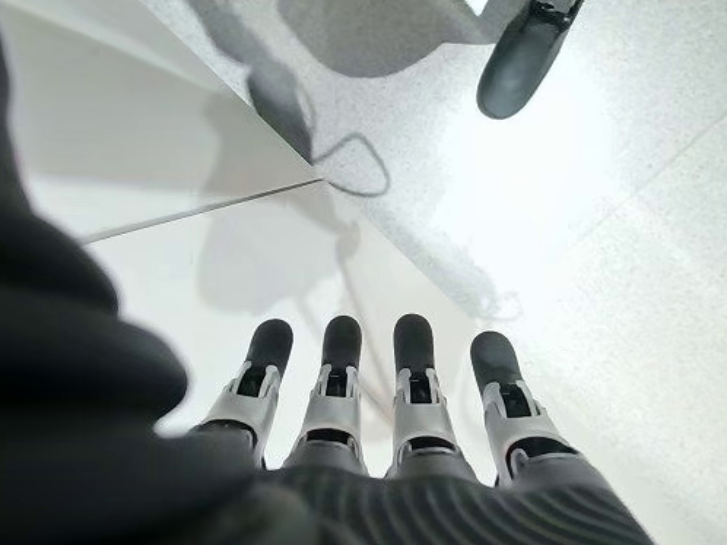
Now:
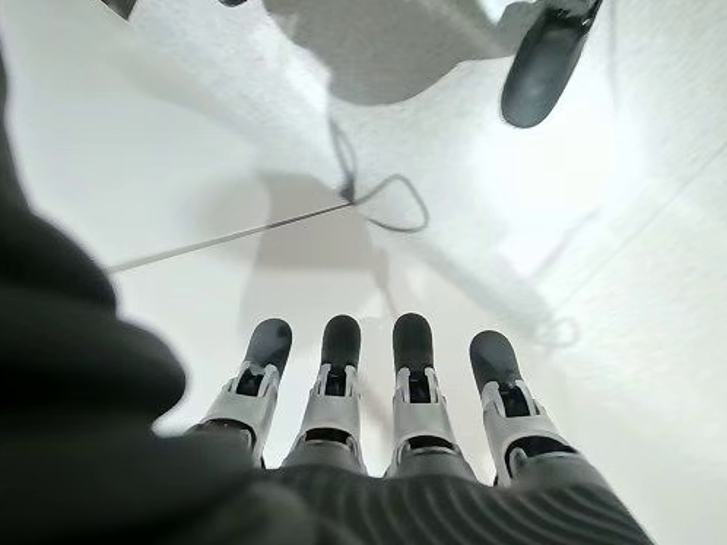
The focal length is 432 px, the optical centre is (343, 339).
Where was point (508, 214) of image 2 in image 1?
[476, 202]
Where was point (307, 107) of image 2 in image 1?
[286, 74]
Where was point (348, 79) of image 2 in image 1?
[330, 49]
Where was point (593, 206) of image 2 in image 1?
[554, 202]
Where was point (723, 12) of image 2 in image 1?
[692, 25]
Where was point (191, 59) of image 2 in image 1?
[165, 6]
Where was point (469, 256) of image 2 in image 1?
[436, 240]
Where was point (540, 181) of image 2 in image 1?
[508, 173]
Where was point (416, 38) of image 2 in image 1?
[401, 15]
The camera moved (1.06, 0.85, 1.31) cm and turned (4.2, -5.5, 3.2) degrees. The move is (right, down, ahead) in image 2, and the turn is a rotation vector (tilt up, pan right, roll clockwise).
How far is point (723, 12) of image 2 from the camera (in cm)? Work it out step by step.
In image 1: (692, 25)
Lens distortion: too large to triangulate
Depth by eye: about 41.7 cm
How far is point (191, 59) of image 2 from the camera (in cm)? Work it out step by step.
In image 1: (165, 6)
Lens distortion: small
With the camera's turn undone = (165, 6) rotated by (-4.2, 5.5, -3.2) degrees = (203, 72)
Parallax in y = 72 - 59 = 13 px
Pixels from centre = 72 - 339 = -267 px
Depth = (focal length * move down - pixels from centre * move ahead) / parallax = (432 * 0.85 - (-267) * 1.31) / 13 = (367.2 - (-349.77)) / 13 = 716.97 / 13 = 55.2 cm
